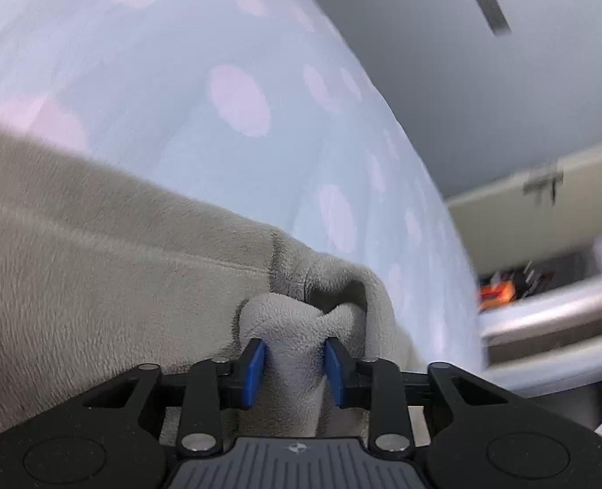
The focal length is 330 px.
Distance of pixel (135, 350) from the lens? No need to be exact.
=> Around 0.10 m.
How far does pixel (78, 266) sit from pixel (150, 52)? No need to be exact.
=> Around 0.13 m.
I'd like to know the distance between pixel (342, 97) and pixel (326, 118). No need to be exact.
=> Around 0.09 m.
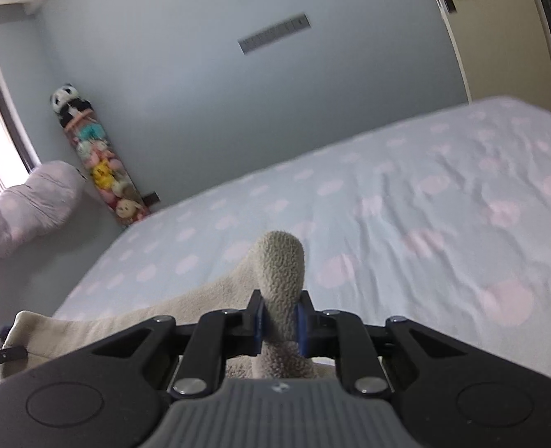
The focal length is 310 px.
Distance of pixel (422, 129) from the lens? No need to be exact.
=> Around 0.82 m.
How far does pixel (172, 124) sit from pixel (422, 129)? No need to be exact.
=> Around 1.47 m.
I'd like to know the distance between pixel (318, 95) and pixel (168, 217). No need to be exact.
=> Around 1.01 m.
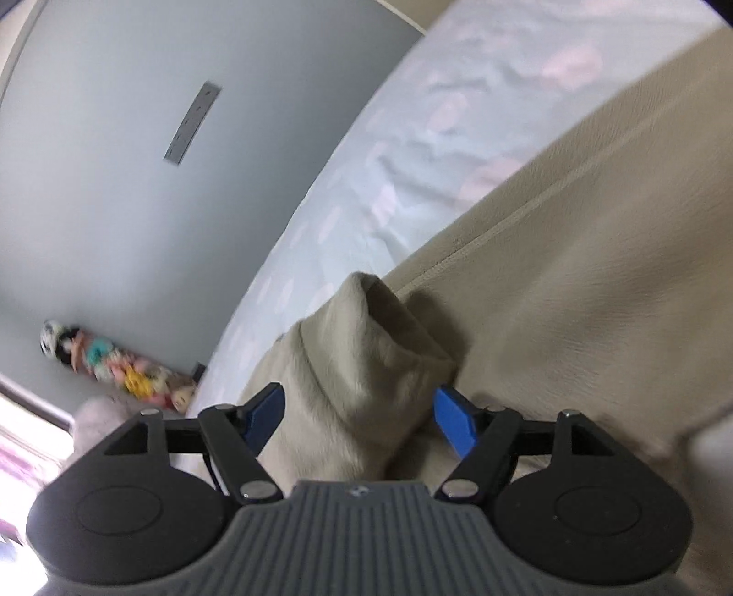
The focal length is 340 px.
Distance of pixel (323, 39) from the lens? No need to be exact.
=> Around 1.09 m.
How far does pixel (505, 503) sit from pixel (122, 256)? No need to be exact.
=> Around 1.84 m.
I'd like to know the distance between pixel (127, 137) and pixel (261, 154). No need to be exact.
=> Around 0.66 m.
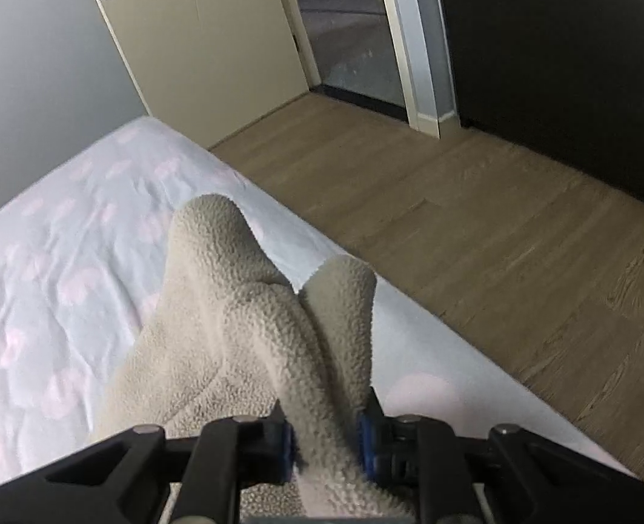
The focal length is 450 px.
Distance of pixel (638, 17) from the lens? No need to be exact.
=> Around 0.69 m.
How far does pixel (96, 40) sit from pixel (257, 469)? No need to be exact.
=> Around 1.79 m.
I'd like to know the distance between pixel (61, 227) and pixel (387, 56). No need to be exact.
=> Around 2.06 m.
